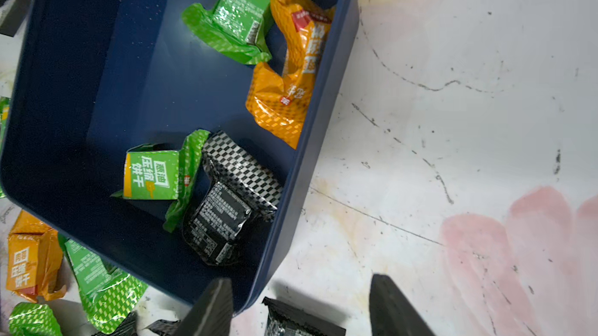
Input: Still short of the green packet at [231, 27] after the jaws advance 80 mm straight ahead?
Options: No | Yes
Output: Yes
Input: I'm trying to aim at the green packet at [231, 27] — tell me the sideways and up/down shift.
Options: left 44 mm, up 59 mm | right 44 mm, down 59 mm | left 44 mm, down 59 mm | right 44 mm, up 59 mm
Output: left 44 mm, up 59 mm
